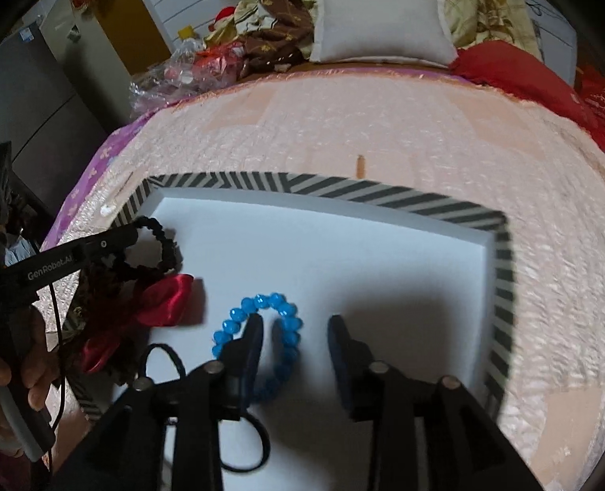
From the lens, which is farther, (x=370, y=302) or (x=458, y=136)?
(x=458, y=136)

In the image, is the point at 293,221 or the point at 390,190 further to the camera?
the point at 293,221

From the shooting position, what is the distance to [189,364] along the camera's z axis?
137mm

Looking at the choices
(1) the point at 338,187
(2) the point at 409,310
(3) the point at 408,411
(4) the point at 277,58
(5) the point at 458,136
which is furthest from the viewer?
(4) the point at 277,58

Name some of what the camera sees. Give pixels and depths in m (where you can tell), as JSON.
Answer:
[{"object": "white pillow", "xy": [383, 29]}, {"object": "red satin bow", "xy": [164, 301], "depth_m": 0.144}, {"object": "blue bead bracelet", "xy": [259, 305]}, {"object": "tray", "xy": [503, 266]}, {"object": "red cloth", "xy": [513, 68]}, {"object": "thin black hair tie", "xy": [244, 452]}]

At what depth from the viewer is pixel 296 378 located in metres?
0.120

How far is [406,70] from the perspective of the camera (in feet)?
1.059

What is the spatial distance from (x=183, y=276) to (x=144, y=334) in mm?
67

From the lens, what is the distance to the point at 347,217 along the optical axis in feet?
0.551

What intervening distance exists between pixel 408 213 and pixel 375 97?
0.732 ft

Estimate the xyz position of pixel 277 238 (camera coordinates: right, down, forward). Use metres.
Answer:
(-0.018, -0.005, 0.174)

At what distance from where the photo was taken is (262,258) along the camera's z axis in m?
0.168

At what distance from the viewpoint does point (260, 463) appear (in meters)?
0.094

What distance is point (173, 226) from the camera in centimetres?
21.4

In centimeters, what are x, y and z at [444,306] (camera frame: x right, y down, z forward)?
(8.4, 3.4, 12.1)

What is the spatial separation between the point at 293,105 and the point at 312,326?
0.299 metres

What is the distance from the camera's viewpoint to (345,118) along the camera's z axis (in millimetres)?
256

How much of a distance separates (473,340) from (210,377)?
13.5cm
